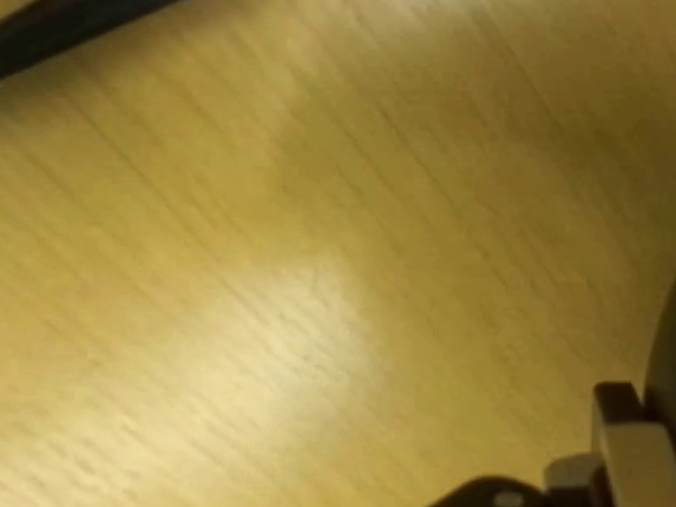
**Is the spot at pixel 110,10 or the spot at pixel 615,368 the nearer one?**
The spot at pixel 110,10

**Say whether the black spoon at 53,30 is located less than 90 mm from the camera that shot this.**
No

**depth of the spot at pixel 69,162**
207 mm

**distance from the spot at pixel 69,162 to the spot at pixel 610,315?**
147 mm

